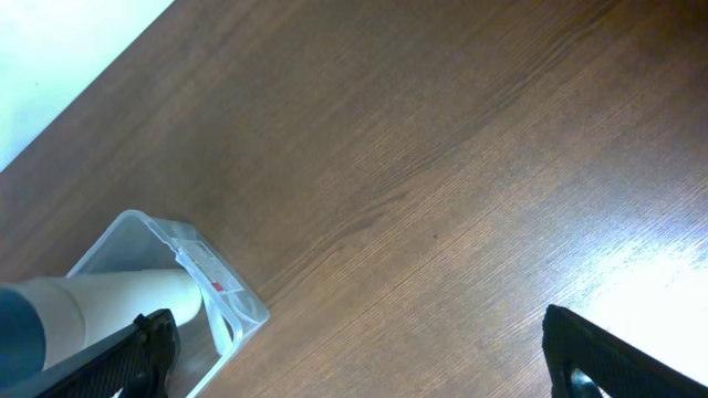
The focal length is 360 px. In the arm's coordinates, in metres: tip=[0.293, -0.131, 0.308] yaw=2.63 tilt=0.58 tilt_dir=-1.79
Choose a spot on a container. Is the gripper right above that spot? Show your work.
Container: at (146, 242)
Going straight down, the gripper lands at: (404, 263)
Gap right in the picture ≈ -0.299 m
Gap up in the picture ≈ 0.021 m
Picture right, in the arm's axes = (cos(yaw), sin(yaw)) = (cos(2.63), sin(2.63)) = (-0.872, 0.490)
Picture up, in the arm's axes = (-sin(yaw), cos(yaw)) = (-0.490, -0.872)
Move = gap right × picture right + gap up × picture up = -0.299 × (-0.872, 0.490) + 0.021 × (-0.490, -0.872) = (0.250, -0.165) m
Goal = tip + move = (0.293, -0.131) + (0.250, -0.165) = (0.543, -0.296) m
Distance to move = √(0.250² + (-0.165)²) = 0.300 m
Lined up (within 0.02 m)? 0.300 ≥ 0.02, so no
